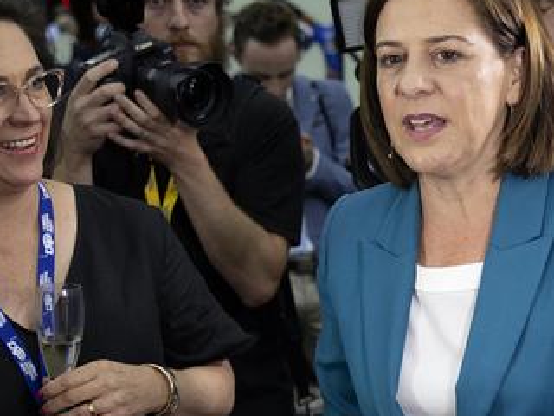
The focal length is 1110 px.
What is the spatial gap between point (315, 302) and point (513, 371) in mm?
2670

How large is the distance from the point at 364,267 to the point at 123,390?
1.29 ft

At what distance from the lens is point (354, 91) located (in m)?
6.20

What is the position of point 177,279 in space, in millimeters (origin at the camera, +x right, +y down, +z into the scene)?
(-156, 113, 1743)

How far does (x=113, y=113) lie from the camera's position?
6.66 ft

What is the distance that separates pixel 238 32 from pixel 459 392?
327cm

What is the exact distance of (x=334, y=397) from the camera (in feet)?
5.62

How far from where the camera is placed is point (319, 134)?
4.62 meters

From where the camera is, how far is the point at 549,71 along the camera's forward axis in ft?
5.20

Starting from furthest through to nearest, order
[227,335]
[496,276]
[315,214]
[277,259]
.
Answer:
[315,214], [277,259], [227,335], [496,276]

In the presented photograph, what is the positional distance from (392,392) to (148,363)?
0.38 metres

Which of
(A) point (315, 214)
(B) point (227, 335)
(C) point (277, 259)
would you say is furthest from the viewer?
(A) point (315, 214)

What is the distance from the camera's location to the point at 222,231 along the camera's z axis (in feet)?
6.93

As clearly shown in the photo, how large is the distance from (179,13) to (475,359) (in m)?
1.24

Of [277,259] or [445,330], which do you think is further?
[277,259]

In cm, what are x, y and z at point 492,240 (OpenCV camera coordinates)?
(30, 4, 152)

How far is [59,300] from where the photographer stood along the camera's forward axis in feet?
4.89

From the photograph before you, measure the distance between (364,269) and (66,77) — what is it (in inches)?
36.0

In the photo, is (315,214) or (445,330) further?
(315,214)

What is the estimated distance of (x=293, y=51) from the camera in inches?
177

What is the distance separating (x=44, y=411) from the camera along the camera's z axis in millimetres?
1492

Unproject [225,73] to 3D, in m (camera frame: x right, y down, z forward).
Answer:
(-0.09, -0.25, 2.06)

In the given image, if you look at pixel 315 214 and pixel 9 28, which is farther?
pixel 315 214
